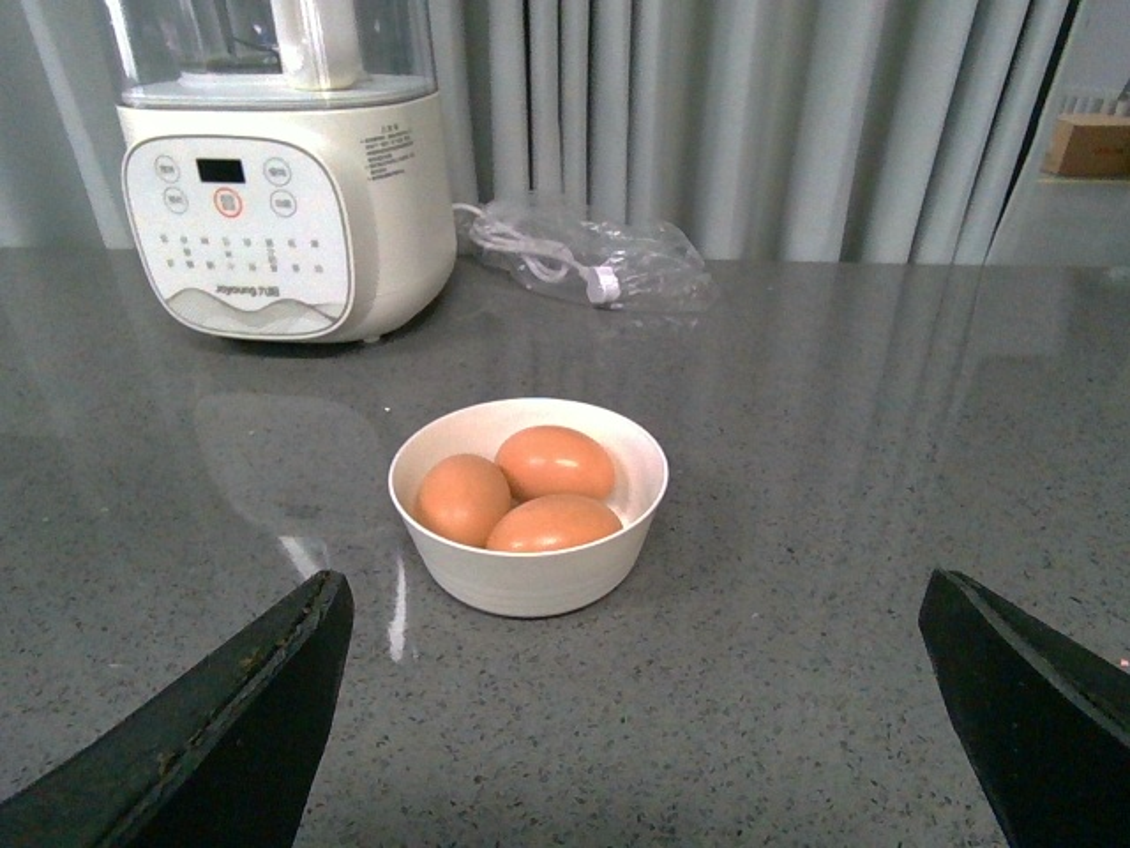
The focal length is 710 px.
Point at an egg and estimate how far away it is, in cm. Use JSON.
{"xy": [551, 522], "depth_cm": 27.5}
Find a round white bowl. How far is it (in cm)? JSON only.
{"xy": [555, 582], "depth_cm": 27.0}
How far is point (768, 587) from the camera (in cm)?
30.6
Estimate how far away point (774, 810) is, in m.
0.220
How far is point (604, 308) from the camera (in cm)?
59.8
